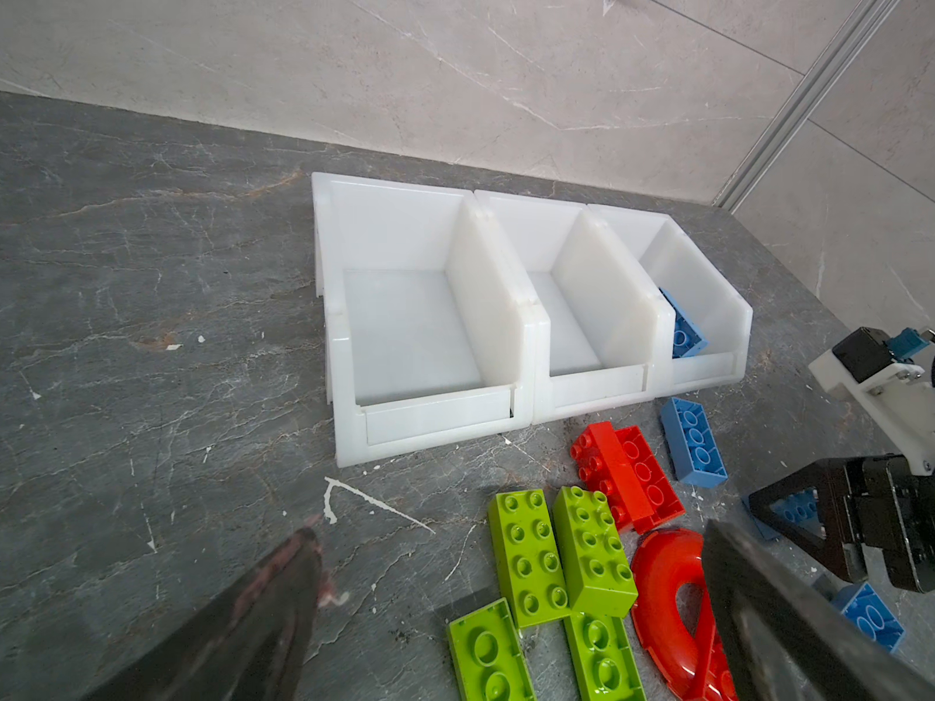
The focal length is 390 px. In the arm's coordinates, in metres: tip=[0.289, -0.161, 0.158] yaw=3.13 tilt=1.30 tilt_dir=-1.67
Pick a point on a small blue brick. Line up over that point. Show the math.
Small blue brick: pixel (858, 602)
Where the gripper would land: (419, 673)
Error right in the picture: about 0.295 m
Error up in the picture: about 0.043 m
Picture right, in the arm's axes = (cos(yaw), sin(yaw)) = (cos(3.13), sin(3.13)) = (-1.000, 0.012)
Picture up, in the arm's axes = (-sin(yaw), cos(yaw)) = (-0.012, -1.000)
Move = error right * picture right + error up * picture up = 0.295 * (-1.000, 0.012) + 0.043 * (-0.012, -1.000) = (-0.296, -0.039) m
Target = tip + move = (0.289, -0.161) + (-0.296, -0.039) = (-0.007, -0.200) m
Distance to move = sqrt((-0.296)^2 + (-0.039)^2) = 0.299 m
Already lined up (within 0.02 m)? 0.299 >= 0.02, so no
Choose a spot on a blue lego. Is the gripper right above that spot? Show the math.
Blue lego: pixel (699, 465)
Where the gripper would land: (419, 673)
Error right in the picture: about 0.192 m
Error up in the picture: about 0.121 m
Picture right, in the arm's axes = (cos(yaw), sin(yaw)) = (cos(3.13), sin(3.13)) = (-1.000, 0.012)
Picture up, in the arm's axes = (-sin(yaw), cos(yaw)) = (-0.012, -1.000)
Move = error right * picture right + error up * picture up = 0.192 * (-1.000, 0.012) + 0.121 * (-0.012, -1.000) = (-0.193, -0.119) m
Target = tip + move = (0.289, -0.161) + (-0.193, -0.119) = (0.096, -0.280) m
Distance to move = sqrt((-0.193)^2 + (-0.119)^2) = 0.227 m
Lined up (within 0.02 m)? 0.227 >= 0.02, so no
